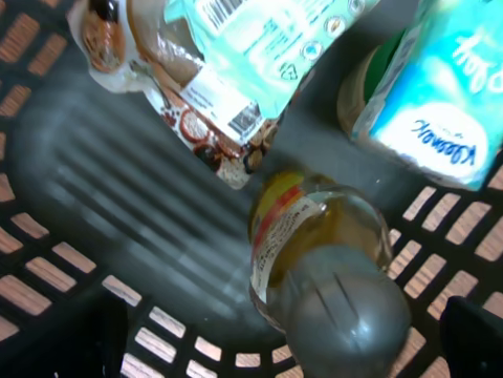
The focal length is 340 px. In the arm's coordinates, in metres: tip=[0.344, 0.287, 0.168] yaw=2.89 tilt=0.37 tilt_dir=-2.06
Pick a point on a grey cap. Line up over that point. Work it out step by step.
Grey cap: at (347, 314)
Spot straight below the gripper: (276, 310)
Gap right in the picture: about 0.015 m
Gap up in the picture: about 0.008 m
Picture right, in the arm's axes = (cos(yaw), sin(yaw)) = (cos(2.89), sin(2.89)) = (-0.969, 0.249)
Picture up, in the arm's axes = (-sin(yaw), cos(yaw)) = (-0.249, -0.969)
Move = gap right * picture right + gap up * picture up = 0.015 * (-0.969, 0.249) + 0.008 * (-0.249, -0.969) = (-0.017, -0.004) m
New position = tip + move = (0.344, 0.287) + (-0.017, -0.004) = (0.327, 0.283) m
Length of the move = sqrt((-0.017)^2 + (-0.004)^2) = 0.017 m
Lined up before the move (within 0.02 m)? 0.017 < 0.02, so yes
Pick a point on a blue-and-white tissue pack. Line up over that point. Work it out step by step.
Blue-and-white tissue pack: at (458, 85)
Spot straight below the gripper: (276, 310)
Gap right in the picture: about 0.071 m
Gap up in the picture: about 0.070 m
Picture right, in the arm's axes = (cos(yaw), sin(yaw)) = (cos(2.89), sin(2.89)) = (-0.969, 0.249)
Picture up, in the arm's axes = (-sin(yaw), cos(yaw)) = (-0.249, -0.969)
Move = gap right * picture right + gap up * picture up = 0.071 * (-0.969, 0.249) + 0.070 * (-0.249, -0.969) = (-0.086, -0.050) m
New position = tip + move = (0.344, 0.287) + (-0.086, -0.050) = (0.258, 0.237) m
Length of the move = sqrt((-0.086)^2 + (-0.050)^2) = 0.099 m
Lined up before the move (within 0.02 m)? 0.099 >= 0.02, so no
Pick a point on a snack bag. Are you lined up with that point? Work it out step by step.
Snack bag: at (210, 89)
Spot straight below the gripper: (276, 310)
Gap right in the picture: about -0.029 m
Gap up in the picture: about 0.079 m
Picture right, in the arm's axes = (cos(yaw), sin(yaw)) = (cos(2.89), sin(2.89)) = (-0.969, 0.249)
Picture up, in the arm's axes = (-sin(yaw), cos(yaw)) = (-0.249, -0.969)
Move = gap right * picture right + gap up * picture up = -0.029 * (-0.969, 0.249) + 0.079 * (-0.249, -0.969) = (0.008, -0.084) m
New position = tip + move = (0.344, 0.287) + (0.008, -0.084) = (0.352, 0.203) m
Length of the move = sqrt(0.008^2 + (-0.084)^2) = 0.084 m
Lined up (within 0.02 m)? 0.084 >= 0.02, so no
